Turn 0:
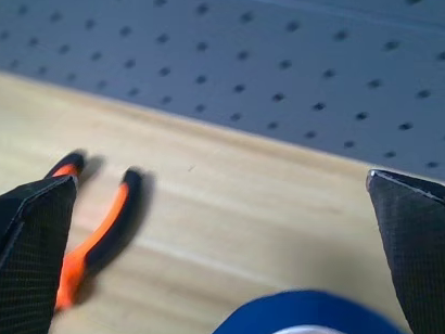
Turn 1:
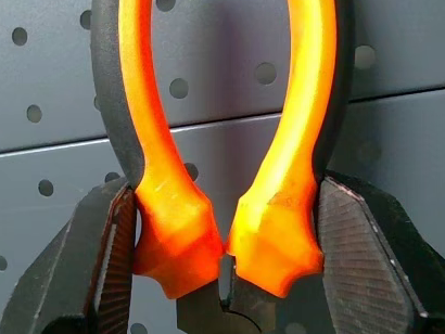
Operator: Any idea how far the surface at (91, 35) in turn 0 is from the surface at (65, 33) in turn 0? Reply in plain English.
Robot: Estimated: 20 mm.
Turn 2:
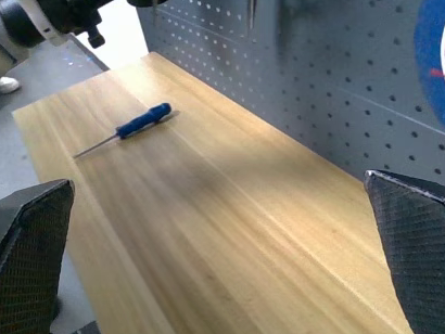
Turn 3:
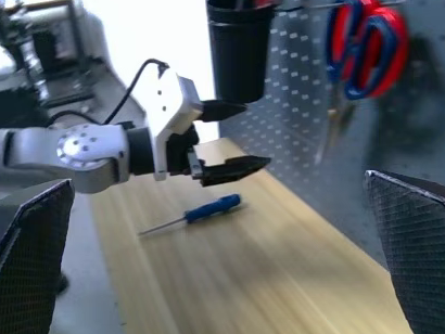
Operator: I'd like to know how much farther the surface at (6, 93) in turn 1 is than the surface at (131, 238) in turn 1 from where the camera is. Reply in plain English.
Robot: I'd say 66 mm.
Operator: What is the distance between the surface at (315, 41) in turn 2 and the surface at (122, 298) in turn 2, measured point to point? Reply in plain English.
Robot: About 289 mm.
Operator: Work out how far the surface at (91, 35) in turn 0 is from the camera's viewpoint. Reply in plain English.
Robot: The surface at (91, 35) in turn 0 sits about 265 mm away.
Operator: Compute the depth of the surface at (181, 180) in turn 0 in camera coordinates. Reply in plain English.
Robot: I'd say 253 mm.
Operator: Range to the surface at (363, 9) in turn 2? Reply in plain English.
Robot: The surface at (363, 9) in turn 2 sits about 333 mm away.
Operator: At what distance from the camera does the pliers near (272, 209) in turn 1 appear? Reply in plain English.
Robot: It's 87 mm away.
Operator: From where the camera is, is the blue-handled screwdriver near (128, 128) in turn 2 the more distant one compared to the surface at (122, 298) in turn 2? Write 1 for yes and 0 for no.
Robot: 1
